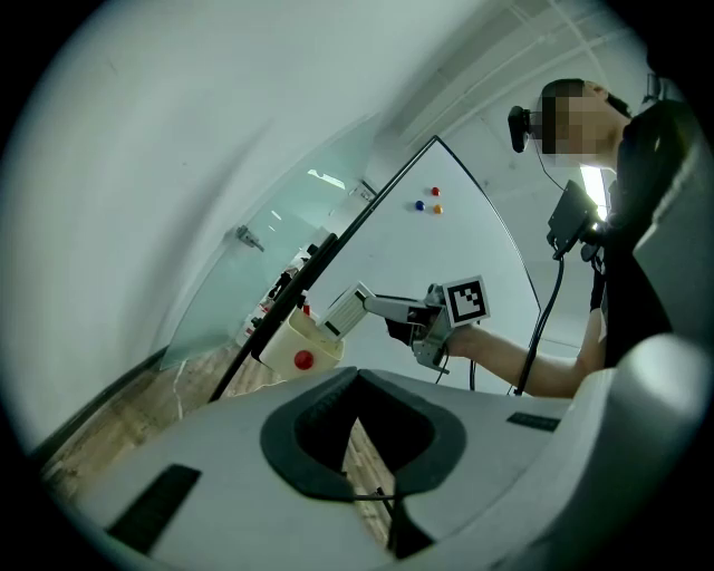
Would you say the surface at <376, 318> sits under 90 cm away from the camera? yes
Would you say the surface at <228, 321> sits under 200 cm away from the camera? yes
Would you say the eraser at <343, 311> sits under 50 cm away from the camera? yes
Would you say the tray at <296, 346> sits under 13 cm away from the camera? no
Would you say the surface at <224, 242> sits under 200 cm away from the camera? yes
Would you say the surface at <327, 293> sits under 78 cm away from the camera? yes
